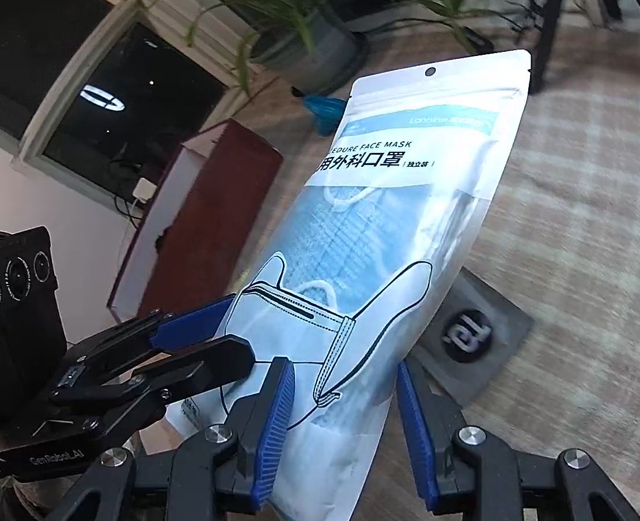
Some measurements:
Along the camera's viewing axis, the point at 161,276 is 39 centimeters out.
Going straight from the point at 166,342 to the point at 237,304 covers 5 centimeters.
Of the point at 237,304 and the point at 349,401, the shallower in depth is the point at 349,401.
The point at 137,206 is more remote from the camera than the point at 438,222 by 56 centimeters.
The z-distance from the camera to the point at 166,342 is 18 centimeters.
